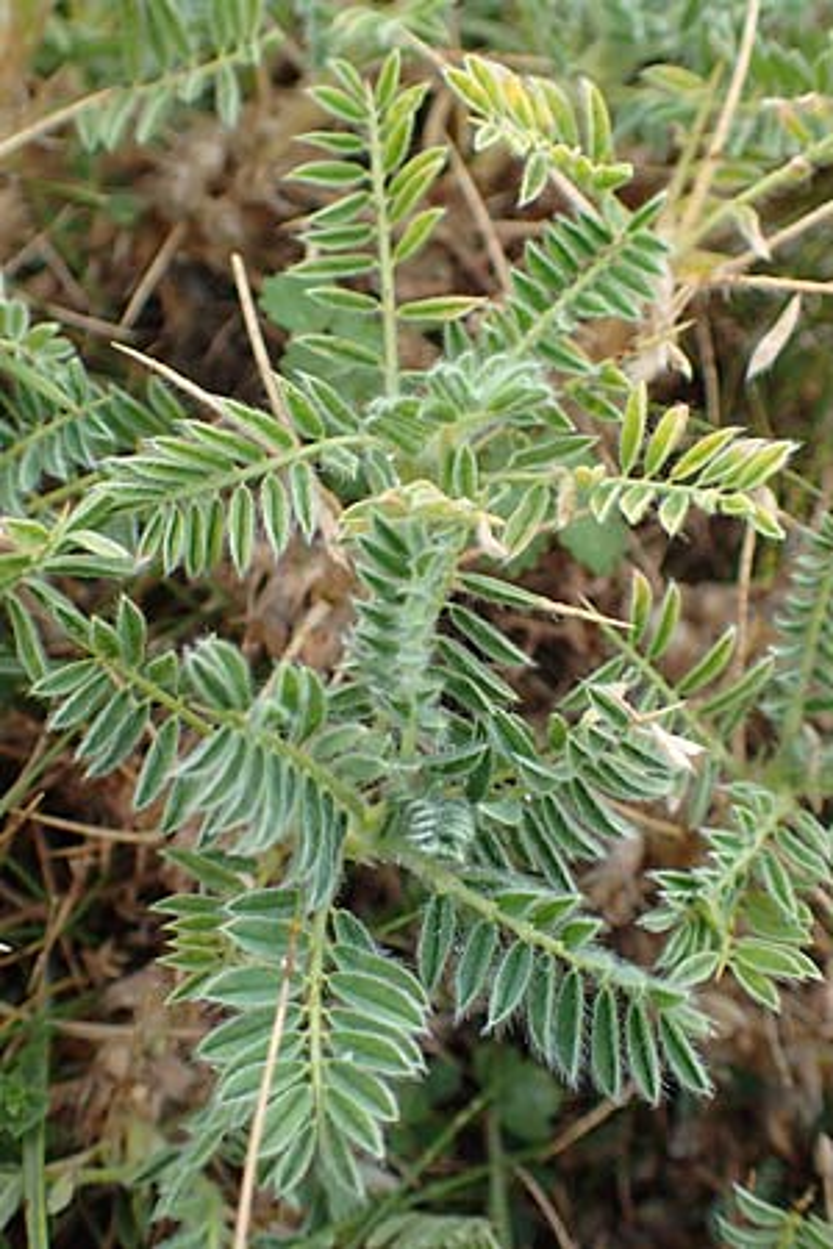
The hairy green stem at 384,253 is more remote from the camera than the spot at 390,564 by 5.7cm.
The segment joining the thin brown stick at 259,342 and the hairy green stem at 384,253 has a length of 2.5cm.
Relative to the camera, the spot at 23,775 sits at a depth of 45.2cm.
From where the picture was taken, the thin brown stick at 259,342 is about 43.8cm away.
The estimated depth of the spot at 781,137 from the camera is 46.6cm.
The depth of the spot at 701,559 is 48.9cm.
